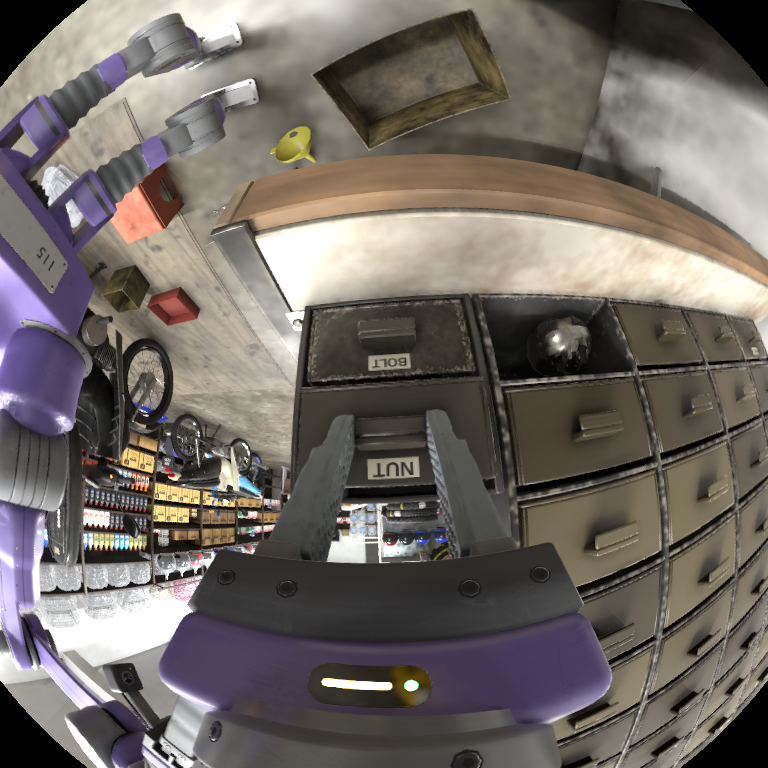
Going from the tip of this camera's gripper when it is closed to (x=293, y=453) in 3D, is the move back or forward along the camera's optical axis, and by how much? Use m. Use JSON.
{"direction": "forward", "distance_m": 0.023}

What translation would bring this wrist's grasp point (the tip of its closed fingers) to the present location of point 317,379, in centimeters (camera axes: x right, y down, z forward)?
(-5.3, -2.7, 4.5)

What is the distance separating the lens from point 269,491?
7.463 meters

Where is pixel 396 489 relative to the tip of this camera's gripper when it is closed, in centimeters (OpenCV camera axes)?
(1.0, 9.2, 14.1)

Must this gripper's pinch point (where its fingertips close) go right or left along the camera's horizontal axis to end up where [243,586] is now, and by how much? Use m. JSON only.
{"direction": "left", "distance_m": 0.034}

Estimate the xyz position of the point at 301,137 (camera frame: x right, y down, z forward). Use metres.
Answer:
(-0.251, -0.751, 0.643)

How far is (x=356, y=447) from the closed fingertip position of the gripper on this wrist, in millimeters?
26

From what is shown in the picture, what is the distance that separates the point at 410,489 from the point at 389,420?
0.178m

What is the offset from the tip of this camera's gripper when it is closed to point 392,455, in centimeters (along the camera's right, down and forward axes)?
(0.1, 1.8, 0.3)

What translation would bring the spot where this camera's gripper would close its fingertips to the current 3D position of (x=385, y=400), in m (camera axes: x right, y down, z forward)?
(-0.003, -0.014, 0.017)

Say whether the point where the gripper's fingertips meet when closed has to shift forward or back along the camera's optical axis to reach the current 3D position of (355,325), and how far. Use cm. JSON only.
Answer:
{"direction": "forward", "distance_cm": 6.1}

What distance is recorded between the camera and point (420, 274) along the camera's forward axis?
0.695ft

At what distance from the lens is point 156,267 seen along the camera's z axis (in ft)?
3.336

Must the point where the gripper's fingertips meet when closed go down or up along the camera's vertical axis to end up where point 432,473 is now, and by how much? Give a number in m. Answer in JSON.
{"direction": "down", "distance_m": 0.028}

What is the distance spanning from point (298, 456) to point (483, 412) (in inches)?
4.67

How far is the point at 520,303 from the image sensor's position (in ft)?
0.777

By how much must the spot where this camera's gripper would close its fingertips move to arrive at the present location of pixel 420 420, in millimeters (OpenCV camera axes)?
(16, -4, -9)

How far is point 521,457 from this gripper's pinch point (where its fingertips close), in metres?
0.092

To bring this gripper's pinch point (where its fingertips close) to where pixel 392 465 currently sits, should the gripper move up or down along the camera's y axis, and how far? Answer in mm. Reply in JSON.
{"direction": "down", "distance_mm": 23}

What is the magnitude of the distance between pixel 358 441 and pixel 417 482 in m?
0.042
